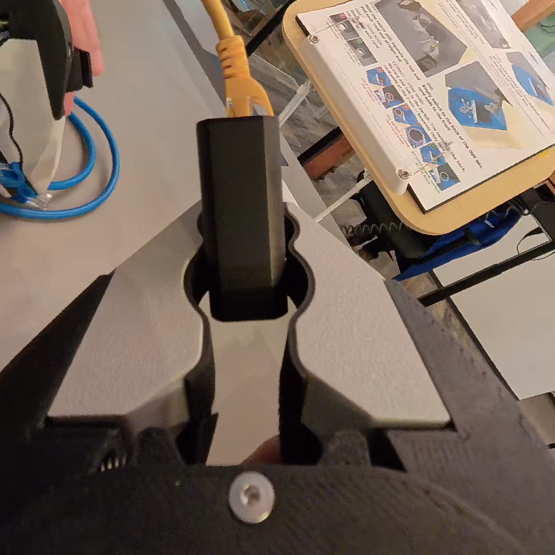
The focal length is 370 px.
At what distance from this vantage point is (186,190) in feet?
1.292

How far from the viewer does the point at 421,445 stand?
65 mm

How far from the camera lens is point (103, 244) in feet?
0.909

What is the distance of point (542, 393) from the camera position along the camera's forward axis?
4.399 meters

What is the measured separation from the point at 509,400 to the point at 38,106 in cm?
23.4

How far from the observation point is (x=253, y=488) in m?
0.055

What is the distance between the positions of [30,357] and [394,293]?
0.262 feet

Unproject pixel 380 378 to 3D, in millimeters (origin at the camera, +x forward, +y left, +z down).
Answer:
(74, -19, 18)

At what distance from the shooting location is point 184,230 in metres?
0.110

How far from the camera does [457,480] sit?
0.061 metres

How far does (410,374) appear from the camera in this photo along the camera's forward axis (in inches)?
2.97

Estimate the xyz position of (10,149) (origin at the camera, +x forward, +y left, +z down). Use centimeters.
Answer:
(20.8, 16.3, -7.9)

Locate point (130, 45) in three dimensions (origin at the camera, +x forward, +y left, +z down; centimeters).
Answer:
(44.6, 19.4, -30.6)

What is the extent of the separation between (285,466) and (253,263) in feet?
0.160

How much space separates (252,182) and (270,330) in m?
0.316

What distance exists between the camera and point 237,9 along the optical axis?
368.4 cm
